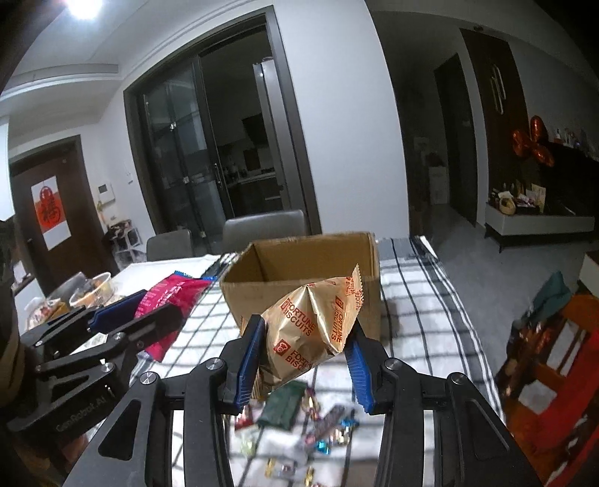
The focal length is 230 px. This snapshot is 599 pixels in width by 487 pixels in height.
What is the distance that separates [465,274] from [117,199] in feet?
11.045

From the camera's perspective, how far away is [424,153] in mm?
2906

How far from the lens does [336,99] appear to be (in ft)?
3.680

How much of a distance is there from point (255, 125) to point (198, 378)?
3877 millimetres

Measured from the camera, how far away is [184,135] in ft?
4.946

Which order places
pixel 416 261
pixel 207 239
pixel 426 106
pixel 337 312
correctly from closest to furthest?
pixel 337 312 < pixel 416 261 < pixel 207 239 < pixel 426 106

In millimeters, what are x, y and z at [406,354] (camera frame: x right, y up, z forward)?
(163, -153, 318)

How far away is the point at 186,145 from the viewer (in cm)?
154.8

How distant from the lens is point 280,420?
9.96 inches

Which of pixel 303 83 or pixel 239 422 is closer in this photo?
pixel 239 422

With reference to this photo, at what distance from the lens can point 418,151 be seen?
9.662ft

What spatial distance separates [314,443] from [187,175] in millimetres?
1987

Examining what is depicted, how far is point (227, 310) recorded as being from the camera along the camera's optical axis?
0.525 metres

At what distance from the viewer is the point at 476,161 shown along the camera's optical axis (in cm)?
187.0

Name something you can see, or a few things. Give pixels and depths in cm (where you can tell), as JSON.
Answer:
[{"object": "gold fortune biscuit bag", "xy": [313, 330], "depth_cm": 10.7}, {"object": "dark green packet", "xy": [282, 404], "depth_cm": 27.9}, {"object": "red chair", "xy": [561, 367]}, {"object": "checked tablecloth", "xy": [414, 306], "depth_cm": 40.9}]

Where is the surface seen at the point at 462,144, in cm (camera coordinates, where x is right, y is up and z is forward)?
(198.5, 142.4, 211.4)

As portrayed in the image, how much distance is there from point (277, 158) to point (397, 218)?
0.970 meters

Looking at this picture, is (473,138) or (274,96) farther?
(473,138)
